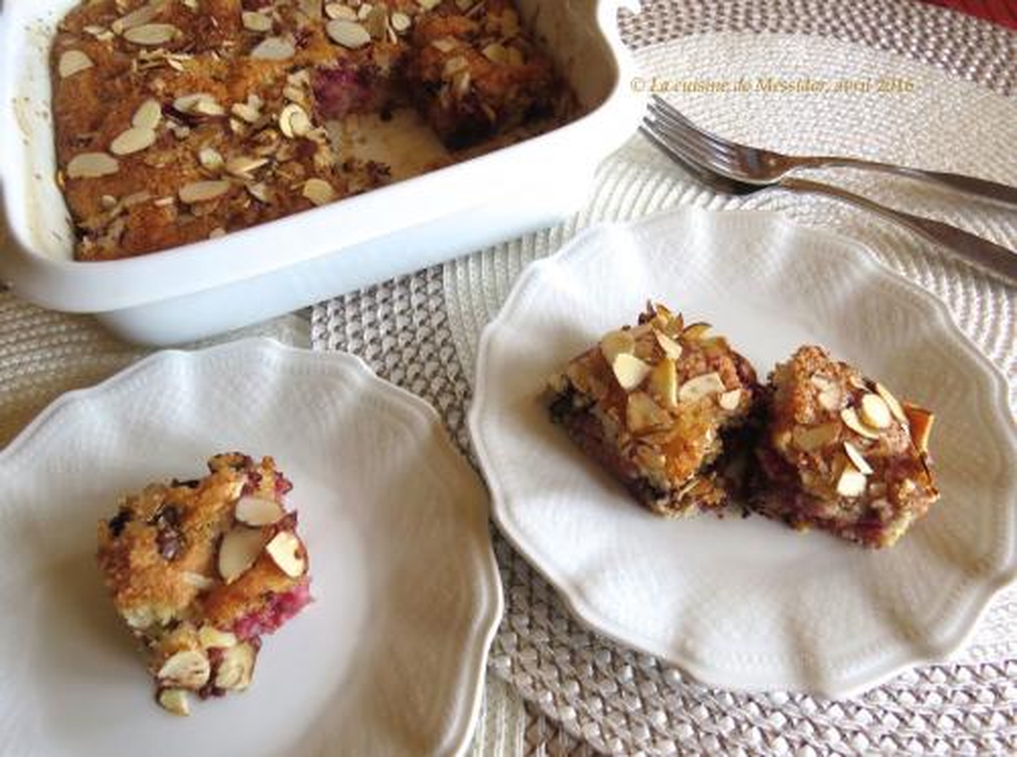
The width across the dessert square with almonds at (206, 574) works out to 62 millimeters.
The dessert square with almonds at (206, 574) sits 374 millimeters from the camera.
